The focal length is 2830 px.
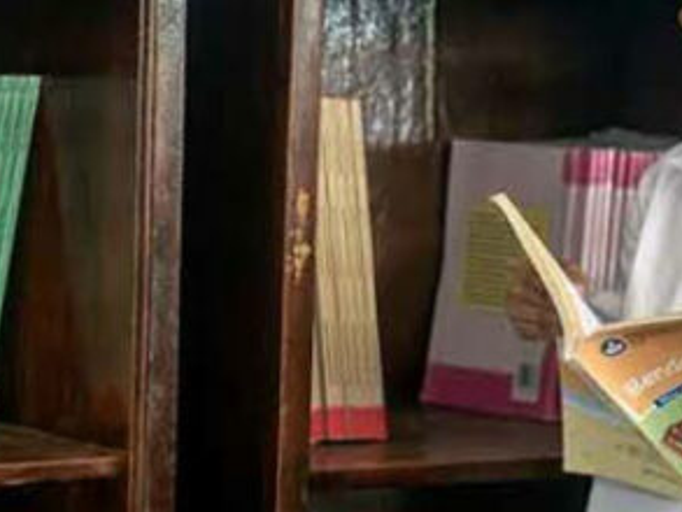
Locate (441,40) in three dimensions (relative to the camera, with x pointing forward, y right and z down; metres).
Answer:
(2.86, 0.10, -0.22)

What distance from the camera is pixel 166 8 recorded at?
2295 mm

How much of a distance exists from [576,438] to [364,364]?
0.35 metres

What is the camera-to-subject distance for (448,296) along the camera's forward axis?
281 centimetres

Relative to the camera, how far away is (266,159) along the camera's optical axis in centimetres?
239

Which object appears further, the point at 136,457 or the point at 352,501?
the point at 352,501

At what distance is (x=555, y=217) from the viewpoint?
269 cm

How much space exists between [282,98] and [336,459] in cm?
33

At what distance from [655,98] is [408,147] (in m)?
0.25

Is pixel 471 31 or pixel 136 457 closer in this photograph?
pixel 136 457

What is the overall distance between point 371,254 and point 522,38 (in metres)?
0.38

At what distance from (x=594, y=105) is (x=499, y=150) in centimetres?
20

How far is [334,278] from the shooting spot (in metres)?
2.56

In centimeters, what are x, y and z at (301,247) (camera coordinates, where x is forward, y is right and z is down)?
(236, -3, -1)

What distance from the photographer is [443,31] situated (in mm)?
2867

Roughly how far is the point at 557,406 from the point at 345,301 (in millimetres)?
258

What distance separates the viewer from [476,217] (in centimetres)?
279

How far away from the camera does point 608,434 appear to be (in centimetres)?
226

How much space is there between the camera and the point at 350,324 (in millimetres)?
2568

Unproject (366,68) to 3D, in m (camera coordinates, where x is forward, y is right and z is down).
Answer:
(2.82, 0.03, -0.19)

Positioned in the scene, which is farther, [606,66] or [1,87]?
[606,66]
